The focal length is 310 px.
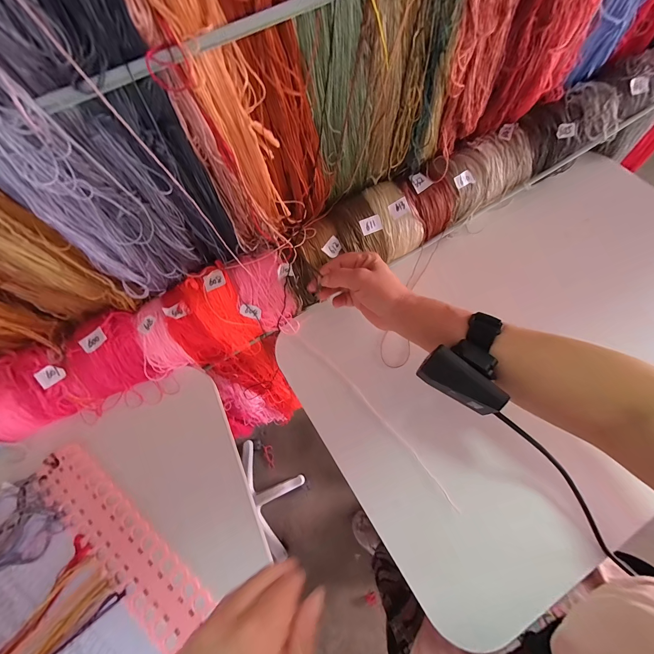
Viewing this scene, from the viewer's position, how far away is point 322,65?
246mm

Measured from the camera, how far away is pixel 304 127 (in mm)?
278

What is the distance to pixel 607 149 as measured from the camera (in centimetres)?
44.2

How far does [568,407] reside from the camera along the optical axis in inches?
9.76

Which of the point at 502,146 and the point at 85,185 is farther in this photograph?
the point at 502,146

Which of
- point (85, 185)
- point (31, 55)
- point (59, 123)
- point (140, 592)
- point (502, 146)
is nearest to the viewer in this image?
point (31, 55)

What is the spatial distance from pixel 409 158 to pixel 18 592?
0.623 m

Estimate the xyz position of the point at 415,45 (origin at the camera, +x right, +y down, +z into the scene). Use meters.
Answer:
(0.073, -0.232, 0.252)

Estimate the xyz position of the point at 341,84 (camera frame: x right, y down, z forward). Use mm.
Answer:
(13, -207, 261)

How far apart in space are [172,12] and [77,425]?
1.343 ft

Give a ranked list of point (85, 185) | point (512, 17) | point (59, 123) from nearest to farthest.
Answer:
point (59, 123)
point (85, 185)
point (512, 17)

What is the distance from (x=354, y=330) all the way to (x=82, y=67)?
1.052ft

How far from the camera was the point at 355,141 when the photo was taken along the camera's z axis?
31.2cm

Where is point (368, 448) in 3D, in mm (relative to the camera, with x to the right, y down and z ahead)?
(46, 137, 344)

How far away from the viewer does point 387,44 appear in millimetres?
246

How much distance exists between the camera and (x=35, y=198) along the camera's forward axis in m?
0.222

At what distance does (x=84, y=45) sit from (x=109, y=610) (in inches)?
18.25

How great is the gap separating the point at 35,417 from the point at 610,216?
0.895 m

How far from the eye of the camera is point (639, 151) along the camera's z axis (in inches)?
18.61

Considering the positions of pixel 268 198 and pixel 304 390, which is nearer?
pixel 268 198

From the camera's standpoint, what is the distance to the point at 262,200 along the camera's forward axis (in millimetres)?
316

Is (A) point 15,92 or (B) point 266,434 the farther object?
(B) point 266,434

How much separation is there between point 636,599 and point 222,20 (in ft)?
1.581
